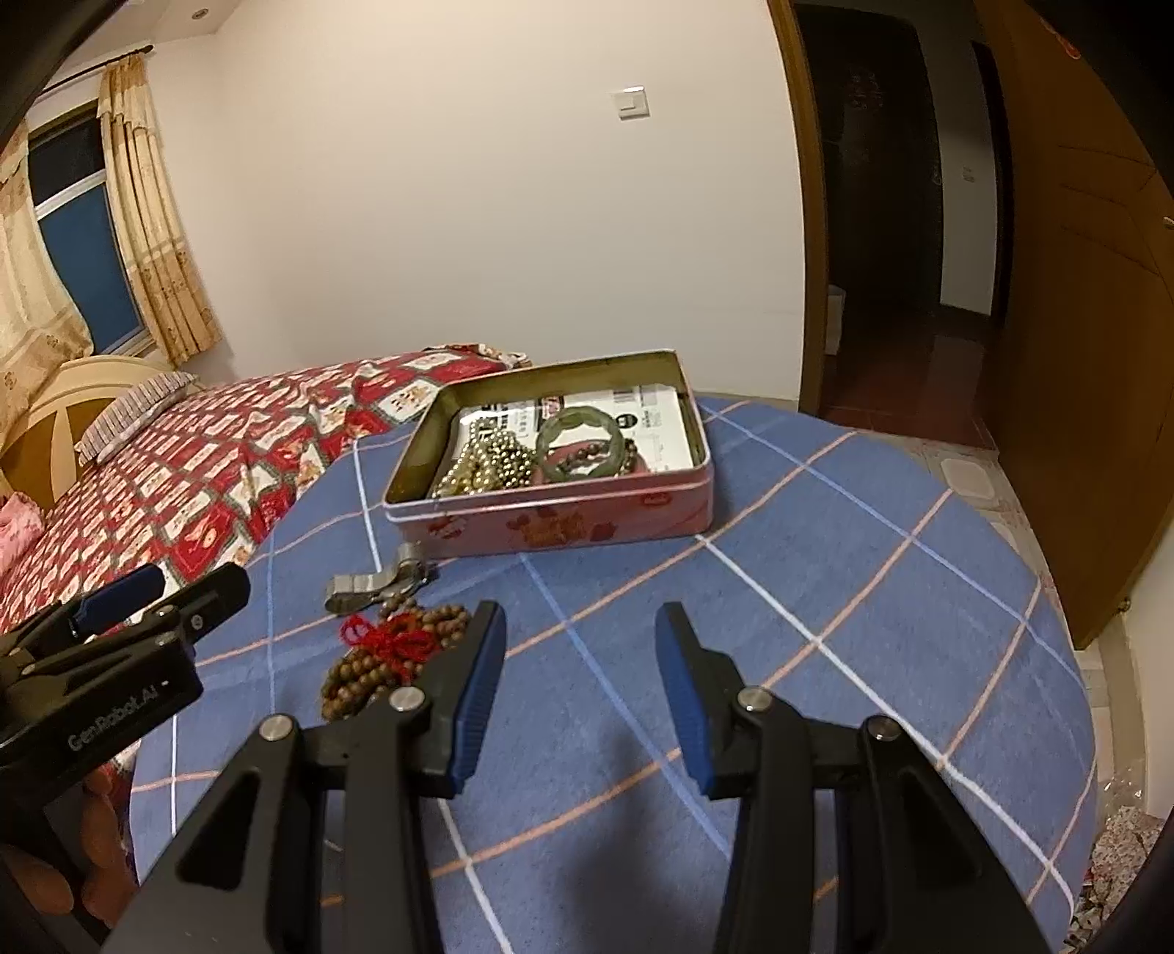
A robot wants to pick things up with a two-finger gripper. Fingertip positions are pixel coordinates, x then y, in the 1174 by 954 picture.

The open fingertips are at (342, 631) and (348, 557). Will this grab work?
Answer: Yes

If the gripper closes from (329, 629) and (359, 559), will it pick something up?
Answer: Yes

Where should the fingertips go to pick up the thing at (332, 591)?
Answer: [[346, 569], [347, 613]]

